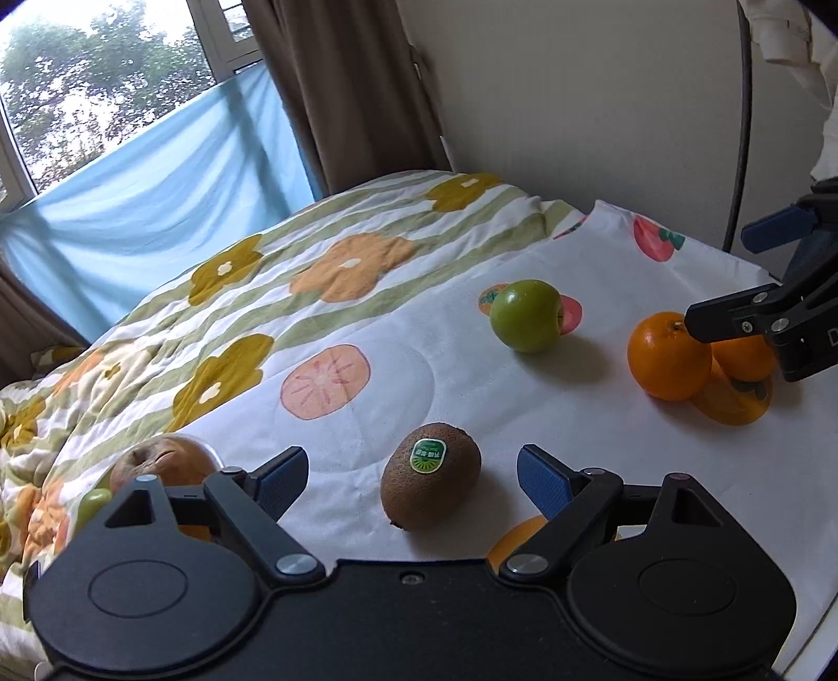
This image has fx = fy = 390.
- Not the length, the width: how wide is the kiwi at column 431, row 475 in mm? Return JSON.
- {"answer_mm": 47}
